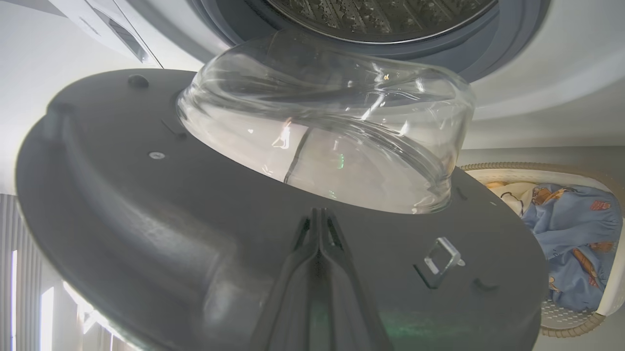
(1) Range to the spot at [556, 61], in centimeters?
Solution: roughly 21.8 centimeters
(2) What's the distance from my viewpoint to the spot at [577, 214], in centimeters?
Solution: roughly 34.2 centimeters
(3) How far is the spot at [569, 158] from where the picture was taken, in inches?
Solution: roughly 14.7 inches
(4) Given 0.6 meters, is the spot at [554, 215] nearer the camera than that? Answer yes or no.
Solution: yes
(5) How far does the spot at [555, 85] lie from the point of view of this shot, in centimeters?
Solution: roughly 25.1 centimeters
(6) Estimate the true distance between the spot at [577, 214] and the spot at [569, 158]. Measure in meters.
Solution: roughly 0.096 meters
